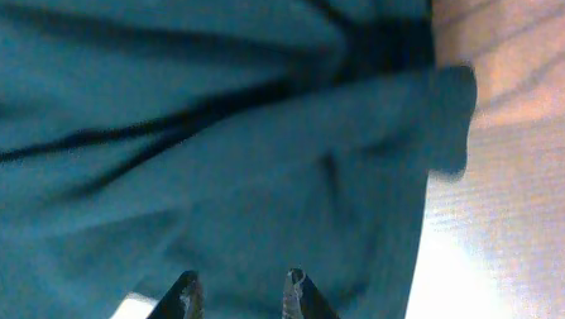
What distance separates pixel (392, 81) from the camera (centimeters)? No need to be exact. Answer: 20 centimeters
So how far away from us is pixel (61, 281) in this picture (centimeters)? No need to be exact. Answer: 30 centimeters
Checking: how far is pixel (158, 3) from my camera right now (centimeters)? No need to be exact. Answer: 22 centimeters
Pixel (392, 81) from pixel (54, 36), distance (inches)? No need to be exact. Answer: 8 inches
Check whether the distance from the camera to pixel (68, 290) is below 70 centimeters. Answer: yes
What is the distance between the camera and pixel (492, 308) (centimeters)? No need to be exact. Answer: 23 centimeters
